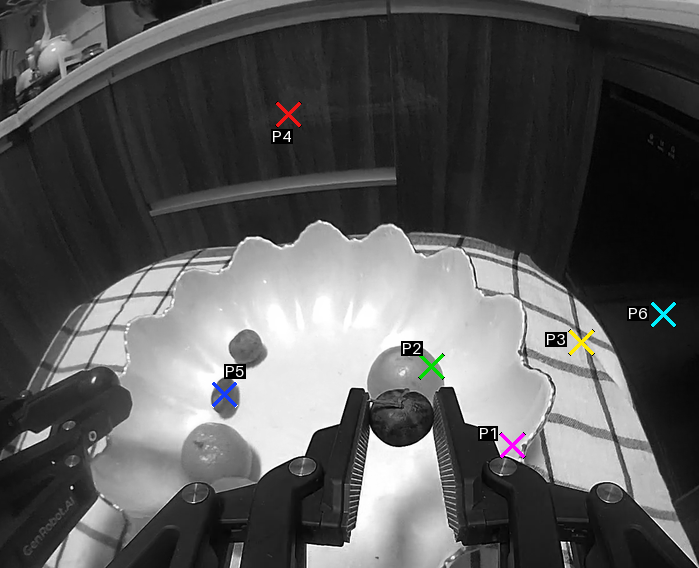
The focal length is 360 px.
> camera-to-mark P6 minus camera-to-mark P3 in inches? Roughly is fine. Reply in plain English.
Around 6 inches, I think.
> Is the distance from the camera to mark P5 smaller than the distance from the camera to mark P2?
No
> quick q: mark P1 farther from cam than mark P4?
No
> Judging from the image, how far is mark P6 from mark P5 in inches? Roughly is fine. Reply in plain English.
About 24 inches.
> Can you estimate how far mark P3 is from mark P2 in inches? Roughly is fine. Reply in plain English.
The distance is about 6 inches.
